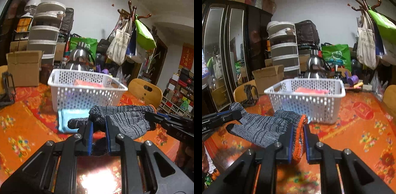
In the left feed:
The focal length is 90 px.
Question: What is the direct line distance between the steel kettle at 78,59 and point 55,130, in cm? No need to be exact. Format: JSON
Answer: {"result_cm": 41}

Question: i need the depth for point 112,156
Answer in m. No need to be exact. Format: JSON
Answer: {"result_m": 0.21}

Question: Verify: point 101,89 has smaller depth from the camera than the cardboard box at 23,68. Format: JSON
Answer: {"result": true}

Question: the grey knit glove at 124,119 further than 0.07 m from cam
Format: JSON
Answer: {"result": true}

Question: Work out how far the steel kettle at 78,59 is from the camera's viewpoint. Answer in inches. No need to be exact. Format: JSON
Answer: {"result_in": 20}

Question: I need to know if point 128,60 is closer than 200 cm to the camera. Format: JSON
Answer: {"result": true}

